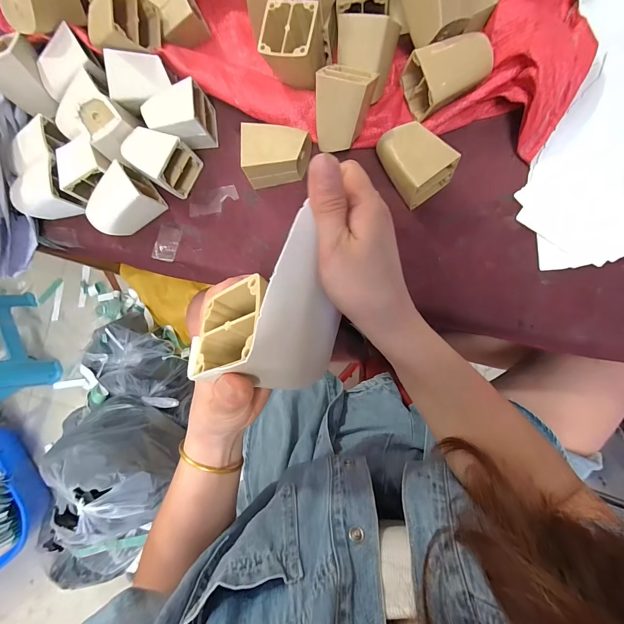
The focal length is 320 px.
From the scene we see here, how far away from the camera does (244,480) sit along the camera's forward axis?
0.435m

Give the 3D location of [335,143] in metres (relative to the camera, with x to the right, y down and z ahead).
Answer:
(0.027, -0.188, 0.352)

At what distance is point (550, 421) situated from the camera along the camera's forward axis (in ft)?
1.365

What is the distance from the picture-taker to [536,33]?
0.303m

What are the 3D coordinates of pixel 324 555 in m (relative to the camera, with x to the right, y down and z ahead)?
(0.008, 0.159, 0.206)

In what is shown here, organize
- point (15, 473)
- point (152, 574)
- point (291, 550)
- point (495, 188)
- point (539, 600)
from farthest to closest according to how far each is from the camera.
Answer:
1. point (15, 473)
2. point (495, 188)
3. point (152, 574)
4. point (291, 550)
5. point (539, 600)

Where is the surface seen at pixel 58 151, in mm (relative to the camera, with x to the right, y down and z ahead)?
(-321, -203, 401)

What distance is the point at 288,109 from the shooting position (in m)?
0.380

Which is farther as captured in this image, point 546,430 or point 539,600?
point 546,430

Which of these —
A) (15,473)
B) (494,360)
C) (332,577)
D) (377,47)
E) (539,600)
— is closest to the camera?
(539,600)

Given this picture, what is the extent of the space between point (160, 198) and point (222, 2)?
0.277 metres

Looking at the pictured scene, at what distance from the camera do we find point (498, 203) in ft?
1.184

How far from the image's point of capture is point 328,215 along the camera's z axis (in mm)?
195

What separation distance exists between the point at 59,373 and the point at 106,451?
707 millimetres

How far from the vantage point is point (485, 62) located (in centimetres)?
32.7

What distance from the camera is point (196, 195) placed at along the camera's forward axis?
1.393 feet

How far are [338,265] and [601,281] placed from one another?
32.6cm

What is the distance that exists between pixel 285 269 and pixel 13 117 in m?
0.512

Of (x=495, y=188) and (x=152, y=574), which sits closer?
(x=152, y=574)

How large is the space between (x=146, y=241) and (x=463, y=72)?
42.3 cm

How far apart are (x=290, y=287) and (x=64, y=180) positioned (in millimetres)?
389

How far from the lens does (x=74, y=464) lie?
0.709 metres

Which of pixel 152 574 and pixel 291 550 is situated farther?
pixel 152 574
